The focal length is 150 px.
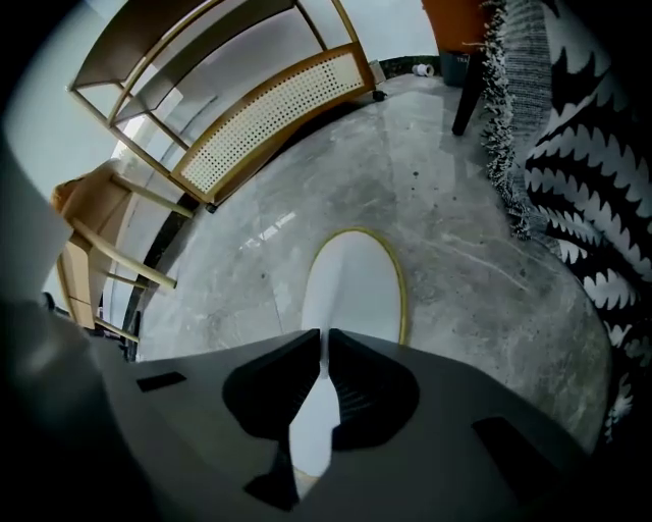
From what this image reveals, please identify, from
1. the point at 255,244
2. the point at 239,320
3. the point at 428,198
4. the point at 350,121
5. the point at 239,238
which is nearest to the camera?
the point at 428,198

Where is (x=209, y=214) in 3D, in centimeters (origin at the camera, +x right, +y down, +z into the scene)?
(-43.5, -15.4, 48.2)

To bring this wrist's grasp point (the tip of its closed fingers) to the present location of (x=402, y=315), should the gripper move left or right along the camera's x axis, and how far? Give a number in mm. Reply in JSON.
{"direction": "right", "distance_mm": 81}

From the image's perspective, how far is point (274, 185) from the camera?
0.33 metres

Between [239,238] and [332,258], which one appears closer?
[332,258]

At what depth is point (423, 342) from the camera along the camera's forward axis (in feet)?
0.37

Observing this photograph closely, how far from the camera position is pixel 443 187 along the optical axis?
0.16 meters

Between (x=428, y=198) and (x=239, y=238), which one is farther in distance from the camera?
(x=239, y=238)

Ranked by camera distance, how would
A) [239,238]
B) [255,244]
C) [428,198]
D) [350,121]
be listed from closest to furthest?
[428,198] < [255,244] < [239,238] < [350,121]

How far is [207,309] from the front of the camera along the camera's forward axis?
0.846 feet

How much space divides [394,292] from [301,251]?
0.13 m

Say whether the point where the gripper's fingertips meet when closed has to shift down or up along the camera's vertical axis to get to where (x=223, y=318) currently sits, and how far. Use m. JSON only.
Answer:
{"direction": "down", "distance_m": 0.055}

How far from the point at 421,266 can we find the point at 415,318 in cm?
5.1

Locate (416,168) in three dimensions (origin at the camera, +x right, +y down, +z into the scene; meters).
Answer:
(0.129, -0.126, 0.187)

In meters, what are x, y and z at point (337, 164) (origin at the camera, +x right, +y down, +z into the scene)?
(0.020, -0.171, 0.263)

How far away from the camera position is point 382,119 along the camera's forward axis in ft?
0.92

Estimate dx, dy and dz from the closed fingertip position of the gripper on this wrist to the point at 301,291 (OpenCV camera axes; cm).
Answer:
(-2.5, -1.0, 7.9)

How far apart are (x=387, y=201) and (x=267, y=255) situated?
0.637 ft

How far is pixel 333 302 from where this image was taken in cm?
16.6

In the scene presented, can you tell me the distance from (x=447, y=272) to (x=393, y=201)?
4.21 inches

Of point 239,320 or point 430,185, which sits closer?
point 430,185

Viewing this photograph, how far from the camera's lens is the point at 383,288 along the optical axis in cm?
15.4

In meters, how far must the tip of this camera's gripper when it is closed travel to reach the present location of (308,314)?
0.07

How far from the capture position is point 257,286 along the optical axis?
0.22 meters

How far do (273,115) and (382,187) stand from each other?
0.35m

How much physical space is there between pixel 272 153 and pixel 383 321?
0.49 m

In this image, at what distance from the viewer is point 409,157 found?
20.1 cm
